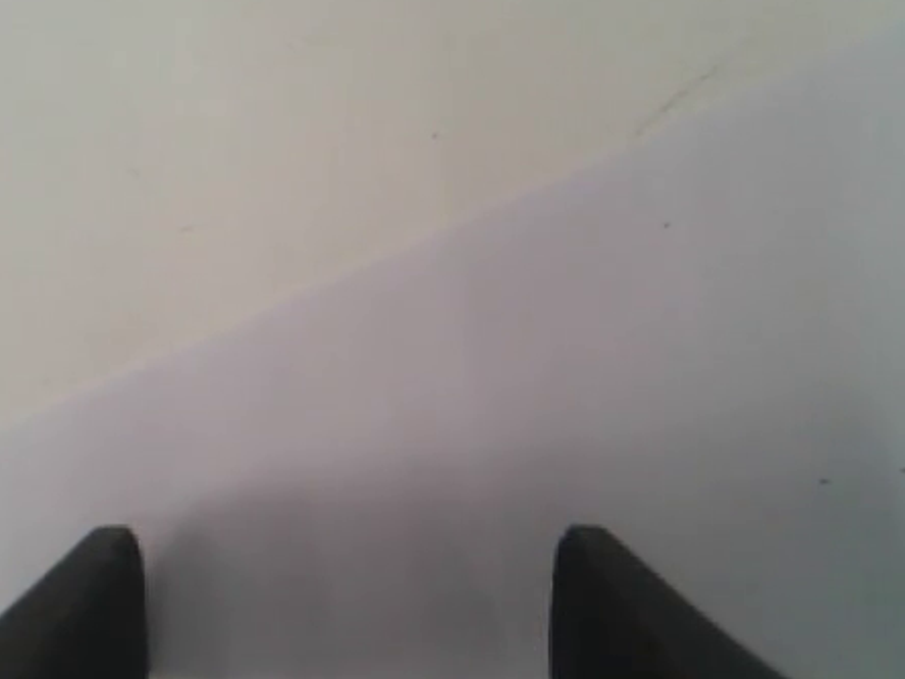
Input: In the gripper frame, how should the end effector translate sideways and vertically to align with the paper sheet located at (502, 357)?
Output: It's 0.8 inches to the right and 0.8 inches up.
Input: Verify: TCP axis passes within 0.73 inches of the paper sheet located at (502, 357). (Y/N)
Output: N.
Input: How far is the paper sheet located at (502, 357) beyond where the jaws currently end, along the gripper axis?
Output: Close to 1.0 inches.
